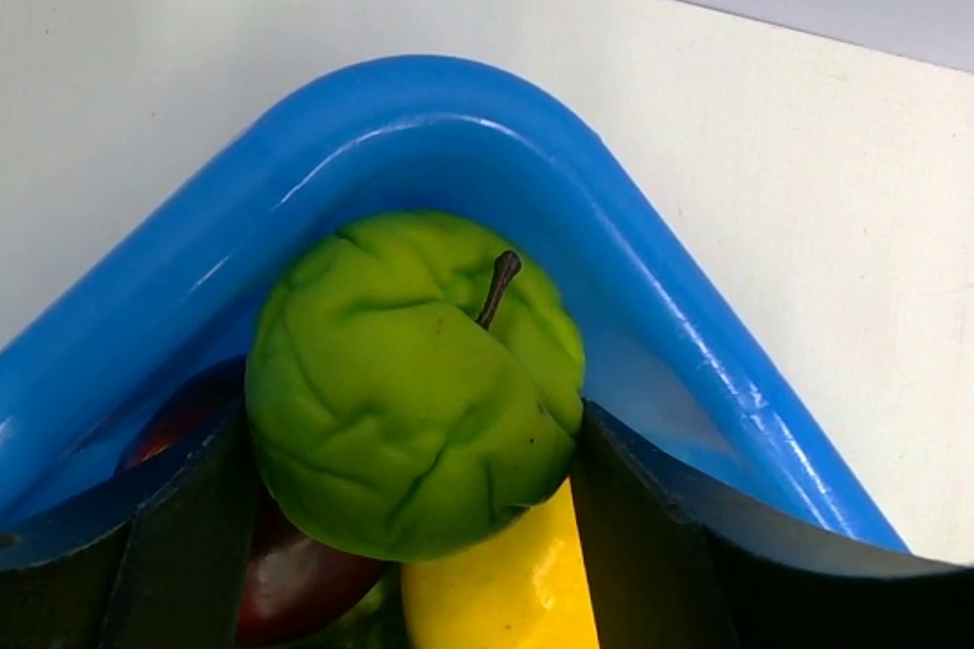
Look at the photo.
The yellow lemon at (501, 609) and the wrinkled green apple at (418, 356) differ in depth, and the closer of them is the wrinkled green apple.
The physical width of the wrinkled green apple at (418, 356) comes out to 2.4 inches.
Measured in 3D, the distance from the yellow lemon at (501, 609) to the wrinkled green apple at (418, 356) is 3.2 inches.
